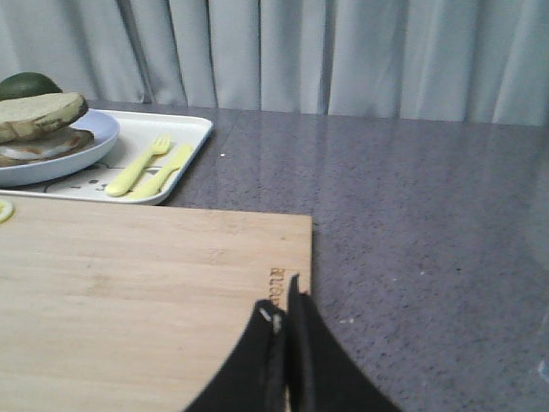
- How far is it from the spot at column 124, row 308 over to the spot at column 208, row 326? In cm, please. Format: JSON
- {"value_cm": 5.7}
- How far is it from the spot at column 291, row 330 over to the spot at column 313, row 57? In cm, please. Format: JSON
- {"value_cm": 67.1}
- How far is it from the spot at column 344, row 232 over to the spot at column 221, row 275? In cm, please. Format: JSON
- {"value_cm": 13.9}
- So how far away from us is the spot at column 221, row 275 in this picture? In cm, please. Format: JSON
- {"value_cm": 33.6}
- Would the spot at column 329, row 47 be farther from the viewpoint than the spot at column 344, row 232? Format: JSON
- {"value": true}
- From where this photo was taken, how far away is the spot at column 208, row 326? In cm, please. Format: JSON
- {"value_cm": 29.0}
- Nearer to camera: the spot at column 313, row 57, or the spot at column 291, row 330? Format: JSON
- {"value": "spot at column 291, row 330"}
